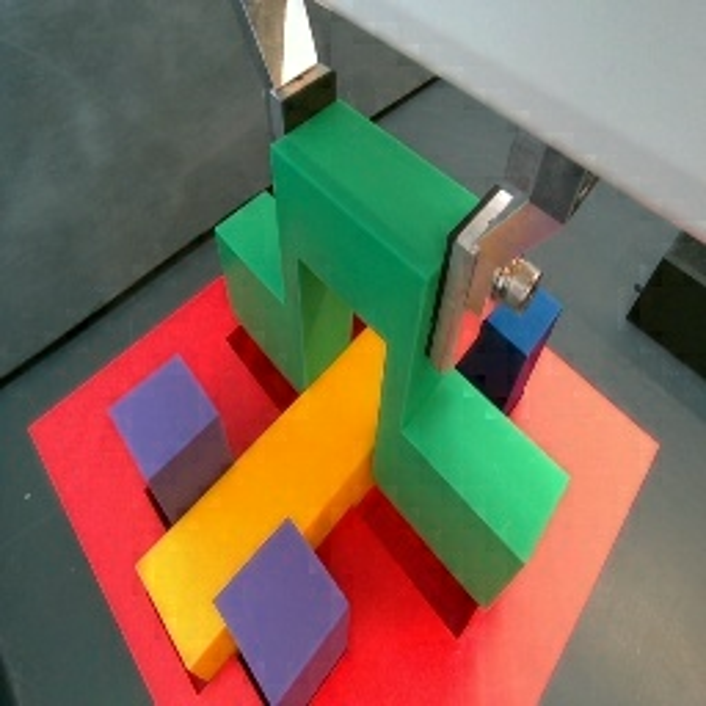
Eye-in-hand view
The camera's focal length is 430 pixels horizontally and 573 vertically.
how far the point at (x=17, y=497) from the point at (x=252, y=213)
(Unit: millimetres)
About 194 millimetres
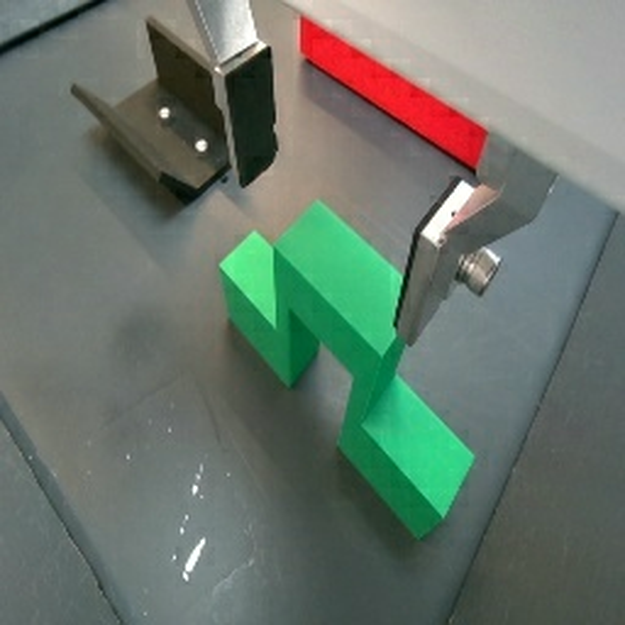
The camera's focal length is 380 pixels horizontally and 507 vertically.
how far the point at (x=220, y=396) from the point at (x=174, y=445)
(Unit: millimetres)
About 35 millimetres
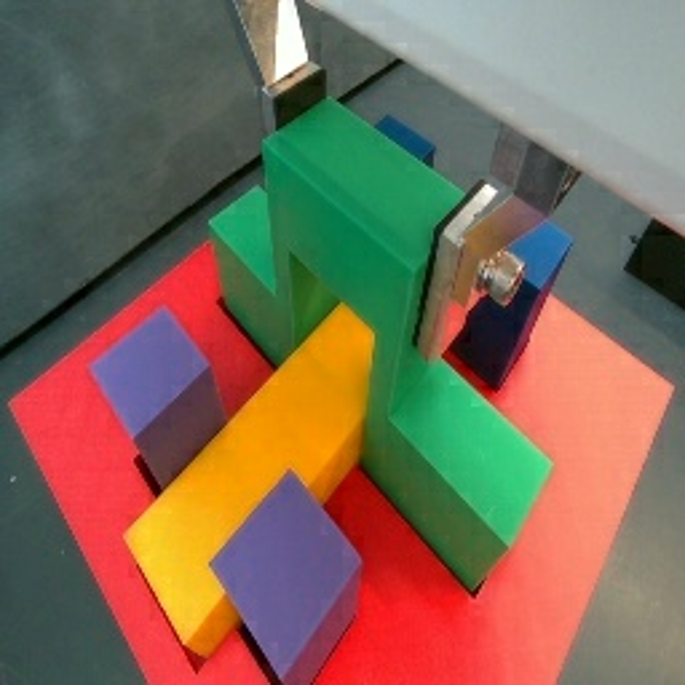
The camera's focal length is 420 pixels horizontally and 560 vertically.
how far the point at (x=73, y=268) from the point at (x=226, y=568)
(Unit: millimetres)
About 255 millimetres
